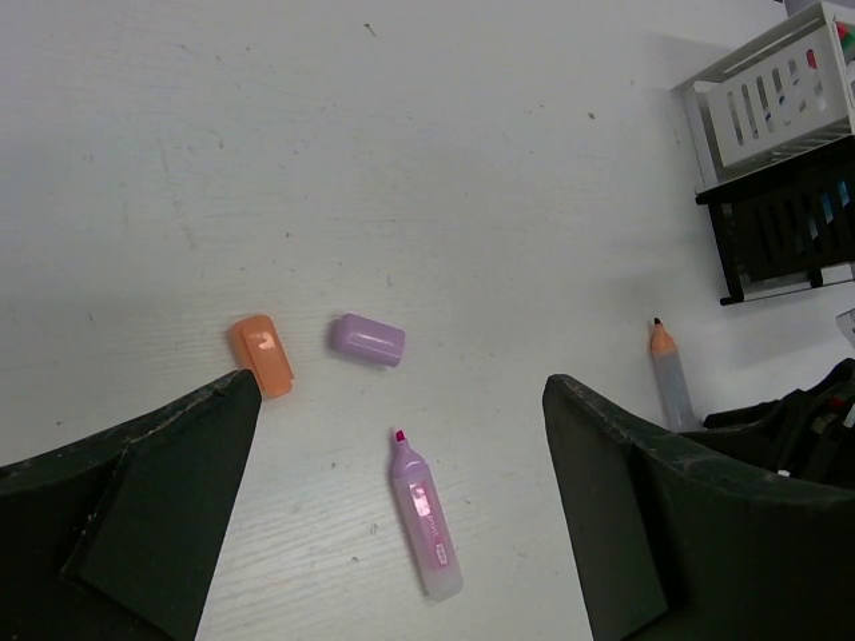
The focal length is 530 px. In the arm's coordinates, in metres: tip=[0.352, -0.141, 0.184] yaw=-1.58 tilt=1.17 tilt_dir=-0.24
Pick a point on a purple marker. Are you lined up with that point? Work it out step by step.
Purple marker: at (417, 497)
Spot straight below the gripper: (268, 414)
Error right in the picture ≈ 0.088 m
Error up in the picture ≈ -0.046 m
Picture right, in the arm's axes = (cos(yaw), sin(yaw)) = (cos(-1.58), sin(-1.58)) = (-0.009, -1.000)
Picture up, in the arm's axes = (-sin(yaw), cos(yaw)) = (1.000, -0.009)
Move = error right · picture right + error up · picture up = 0.088 · (-0.009, -1.000) + (-0.046) · (1.000, -0.009) = (-0.047, -0.088) m
Goal = tip + move = (0.352, -0.141) + (-0.047, -0.088) = (0.305, -0.229) m
Distance to move = √((-0.047)² + (-0.088)²) = 0.100 m
Lined up (within 0.02 m)? 0.100 ≥ 0.02, so no
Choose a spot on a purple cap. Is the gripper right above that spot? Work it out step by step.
Purple cap: at (361, 337)
Spot straight below the gripper: (268, 414)
Error right in the picture ≈ 0.046 m
Error up in the picture ≈ 0.044 m
Picture right, in the arm's axes = (cos(yaw), sin(yaw)) = (cos(-1.58), sin(-1.58)) = (-0.009, -1.000)
Picture up, in the arm's axes = (-sin(yaw), cos(yaw)) = (1.000, -0.009)
Move = error right · picture right + error up · picture up = 0.046 · (-0.009, -1.000) + 0.044 · (1.000, -0.009) = (0.044, -0.046) m
Goal = tip + move = (0.352, -0.141) + (0.044, -0.046) = (0.396, -0.187) m
Distance to move = √(0.044² + (-0.046)²) = 0.064 m
Lined up (within 0.02 m)? 0.064 ≥ 0.02, so no
